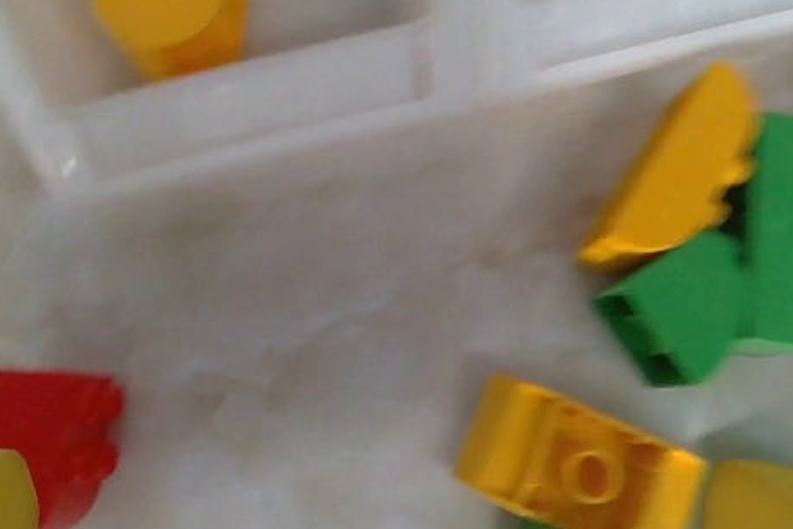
If each half of the frame held a separate inventory, which half's inventory, right or left, would contain the yellow brick at 579,471?
Right
Compared with the right side of the image, does the left side show less or more of the yellow brick at 579,471?
Less
